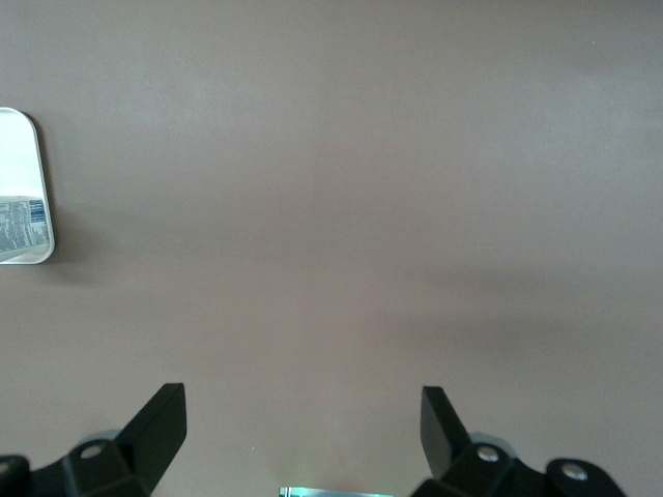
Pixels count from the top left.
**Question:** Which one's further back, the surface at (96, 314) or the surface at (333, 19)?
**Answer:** The surface at (96, 314) is further away.

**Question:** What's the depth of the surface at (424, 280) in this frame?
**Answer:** 59.7 cm.

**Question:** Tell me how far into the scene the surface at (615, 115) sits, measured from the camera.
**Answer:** Around 54.3 cm.

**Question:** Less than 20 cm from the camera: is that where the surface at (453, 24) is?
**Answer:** No

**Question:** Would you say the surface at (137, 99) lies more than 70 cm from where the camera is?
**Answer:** No

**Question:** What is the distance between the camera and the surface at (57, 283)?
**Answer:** That's 60.7 cm.

